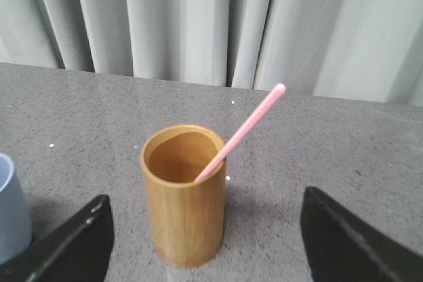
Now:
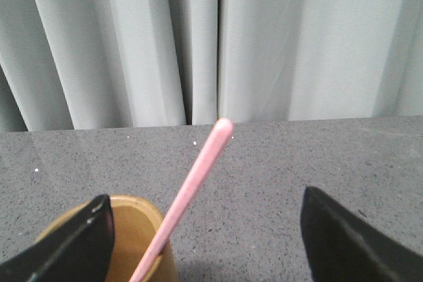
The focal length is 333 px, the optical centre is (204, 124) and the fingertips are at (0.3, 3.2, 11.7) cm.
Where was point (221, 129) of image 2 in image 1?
[279, 88]
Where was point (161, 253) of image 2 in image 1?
[224, 160]
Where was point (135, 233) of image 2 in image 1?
[199, 151]
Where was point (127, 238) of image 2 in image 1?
[192, 153]
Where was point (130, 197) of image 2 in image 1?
[201, 127]
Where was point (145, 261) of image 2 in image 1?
[214, 162]
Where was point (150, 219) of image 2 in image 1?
[214, 143]
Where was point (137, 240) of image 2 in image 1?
[199, 156]
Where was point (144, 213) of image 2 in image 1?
[210, 138]
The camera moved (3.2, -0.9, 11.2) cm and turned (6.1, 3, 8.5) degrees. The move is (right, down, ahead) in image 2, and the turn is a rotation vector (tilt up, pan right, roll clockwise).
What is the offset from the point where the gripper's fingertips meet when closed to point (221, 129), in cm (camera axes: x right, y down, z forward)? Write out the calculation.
Match in image 1: (279, 88)
Lens distortion: small
Without the rotation = (279, 88) rotated by (-6.1, -3, -8.5) degrees = (257, 114)
Disparity in x = 257 - 221 = 36 px
Pixels from centre = 257 - 204 = 53 px
Depth = (focal length · move right - pixels from centre · move ahead) / disparity = (333 · 3.2 - 53 · 11.2) / 36 = (1065.6 - 593.6) / 36 = 472 / 36 = 13.1 cm
Right of the camera = (x - centre x) · depth / focal length = (221 - 204) · 13.1 / 333 = 0.7 cm
Down from the camera = (y - centre y) · depth / focal length = (129 - 124) · 13.1 / 333 = 0.2 cm
From the fingertips = (right, down, depth) - fingertips = (0.7, 0.2, 13.1) - (0.3, 3.2, 11.7) = (0.4, -3.0, 1.4) cm
Between the fingers? no
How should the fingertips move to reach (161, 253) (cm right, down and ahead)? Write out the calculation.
Match in image 1: (224, 160)
Lens distortion: small
Without the rotation = (224, 160) rotated by (-6.1, -3, -8.5) degrees = (215, 194)
Disparity in y = 194 - 253 = -59 px
Pixels from centre = 194 - 124 = 70 px
Depth = (focal length · move down - pixels from centre · move ahead) / disparity = (333 · (-0.9) - 70 · 11.2) / (-59) = (-299.7 - 784) / (-59) = -1083.7 / (-59) = 18.4 cm
Right of the camera = (x - centre x) · depth / focal length = (161 - 204) · 18.4 / 333 = -2.4 cm
Down from the camera = (y - centre y) · depth / focal length = (253 - 124) · 18.4 / 333 = 7.1 cm
From the fingertips = (right, down, depth) - fingertips = (-2.4, 7.1, 18.4) - (0.3, 3.2, 11.7) = (-2.7, 3.9, 6.7) cm
Between the fingers? no
